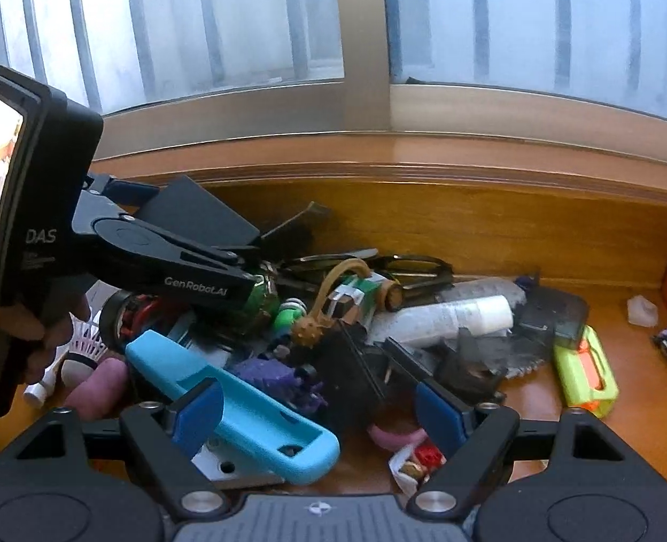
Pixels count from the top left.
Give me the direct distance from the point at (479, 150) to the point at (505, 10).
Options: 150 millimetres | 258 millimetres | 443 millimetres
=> 258 millimetres
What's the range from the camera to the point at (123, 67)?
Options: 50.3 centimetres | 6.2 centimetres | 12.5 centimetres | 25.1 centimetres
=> 50.3 centimetres
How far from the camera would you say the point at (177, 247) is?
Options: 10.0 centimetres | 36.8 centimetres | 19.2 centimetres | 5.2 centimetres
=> 19.2 centimetres
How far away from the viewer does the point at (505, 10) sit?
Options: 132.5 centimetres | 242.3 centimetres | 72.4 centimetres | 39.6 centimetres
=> 39.6 centimetres
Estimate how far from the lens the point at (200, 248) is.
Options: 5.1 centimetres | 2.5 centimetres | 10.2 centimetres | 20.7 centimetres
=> 20.7 centimetres
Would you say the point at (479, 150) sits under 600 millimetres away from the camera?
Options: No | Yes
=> Yes
